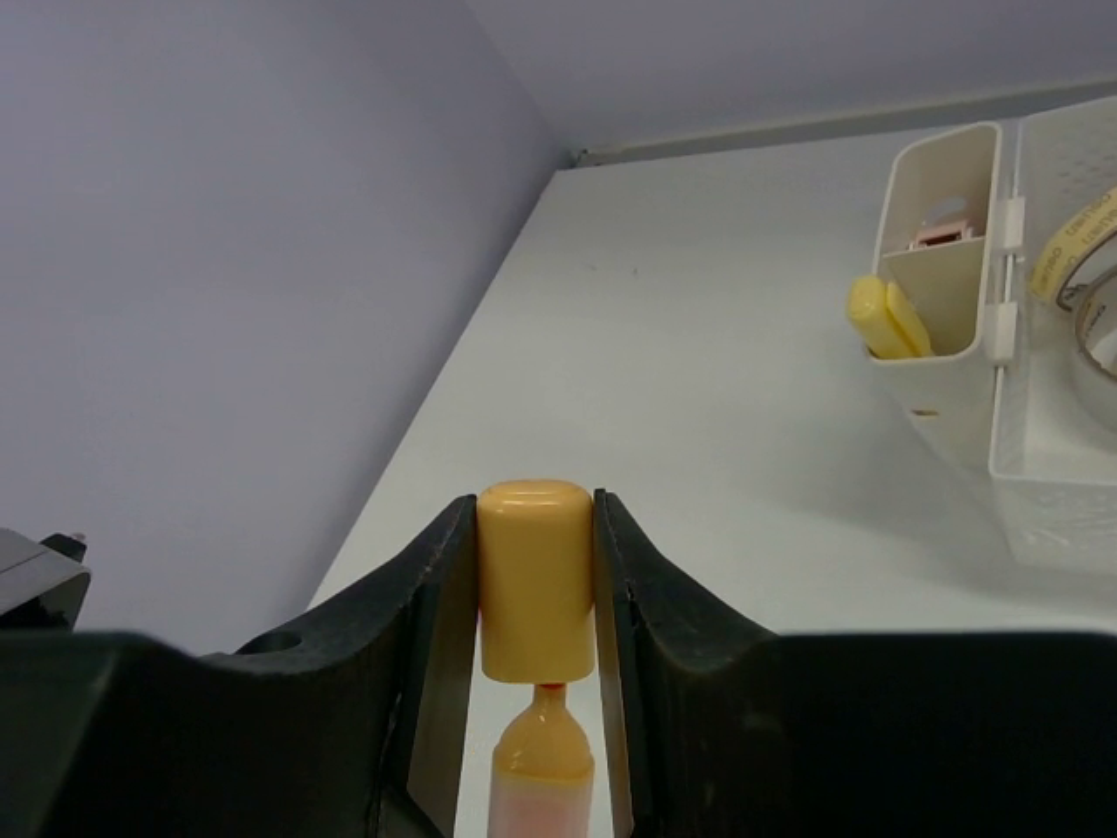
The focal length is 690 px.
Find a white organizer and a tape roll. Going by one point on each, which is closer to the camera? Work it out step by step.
White organizer: at (995, 405), depth: about 27.7 cm
Tape roll: at (1079, 252), depth: about 31.7 cm
Depths: 27.7 < 31.7
Closer to the camera: white organizer
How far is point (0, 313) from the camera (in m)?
0.454
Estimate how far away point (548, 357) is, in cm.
61.0
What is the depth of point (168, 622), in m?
0.563
